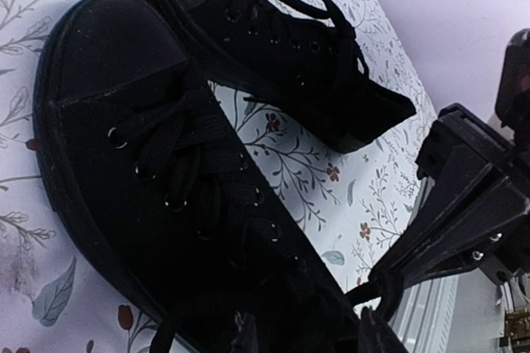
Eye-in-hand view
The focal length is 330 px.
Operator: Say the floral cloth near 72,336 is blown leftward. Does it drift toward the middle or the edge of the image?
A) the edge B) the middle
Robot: A
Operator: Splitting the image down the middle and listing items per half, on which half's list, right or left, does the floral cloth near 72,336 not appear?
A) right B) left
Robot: A
